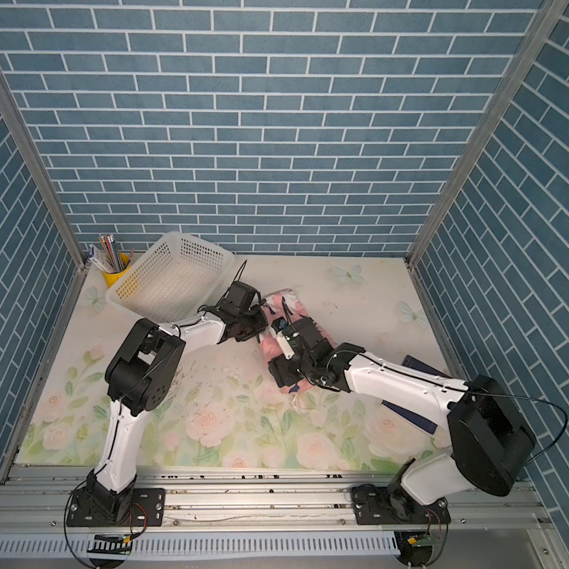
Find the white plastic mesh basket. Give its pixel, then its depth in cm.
(179, 279), 116.8 cm
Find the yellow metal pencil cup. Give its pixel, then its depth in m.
(110, 280), 1.059 m
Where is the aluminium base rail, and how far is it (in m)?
(305, 502), 0.766 m
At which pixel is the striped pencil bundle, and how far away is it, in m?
(117, 262), 1.070 m
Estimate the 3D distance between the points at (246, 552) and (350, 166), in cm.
97.9
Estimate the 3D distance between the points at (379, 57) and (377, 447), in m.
0.904
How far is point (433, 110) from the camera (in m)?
0.885
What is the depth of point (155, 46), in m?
0.771
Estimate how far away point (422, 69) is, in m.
0.808
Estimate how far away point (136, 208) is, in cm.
111.1
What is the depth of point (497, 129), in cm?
88.2
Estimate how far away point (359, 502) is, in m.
0.754
